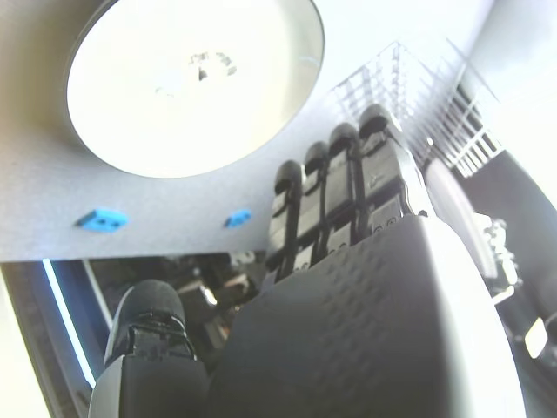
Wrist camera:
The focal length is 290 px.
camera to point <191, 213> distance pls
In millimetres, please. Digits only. 425
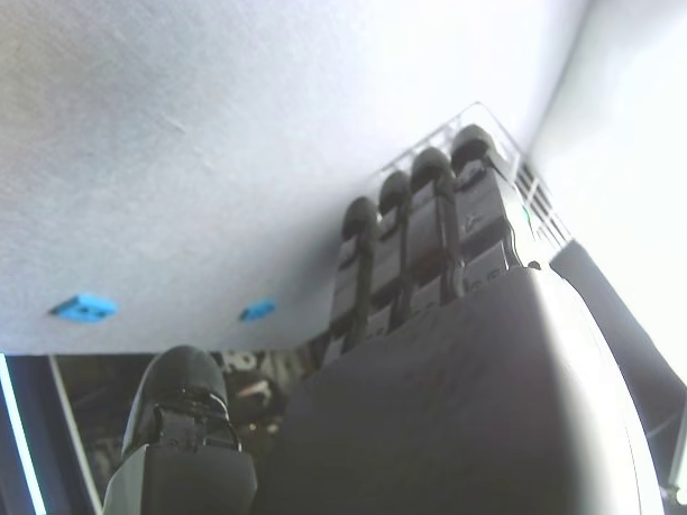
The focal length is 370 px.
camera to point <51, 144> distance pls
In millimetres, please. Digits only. 201
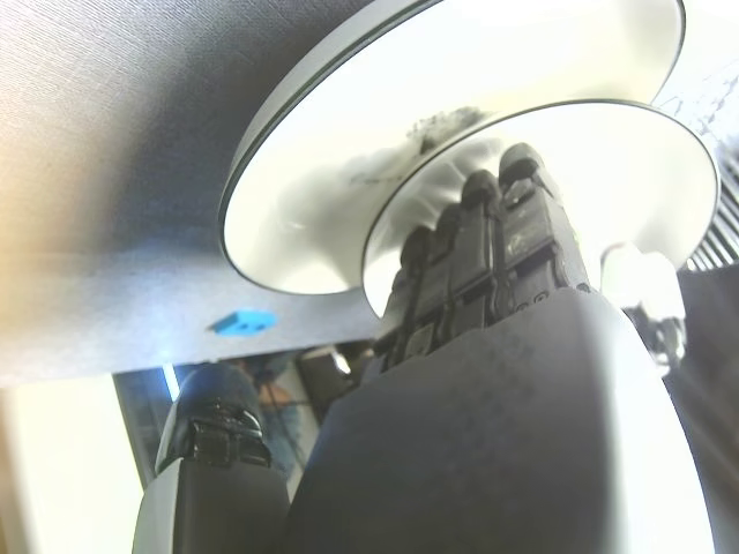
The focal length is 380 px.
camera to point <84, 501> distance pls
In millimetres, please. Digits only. 418
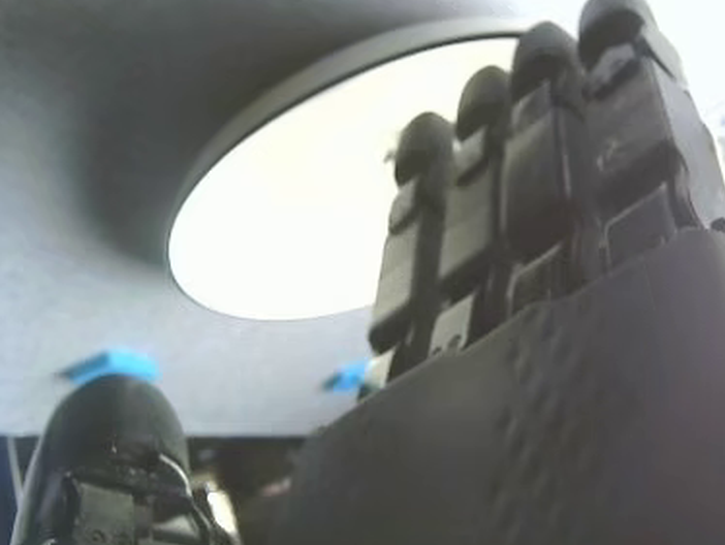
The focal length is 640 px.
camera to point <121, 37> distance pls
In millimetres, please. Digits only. 173
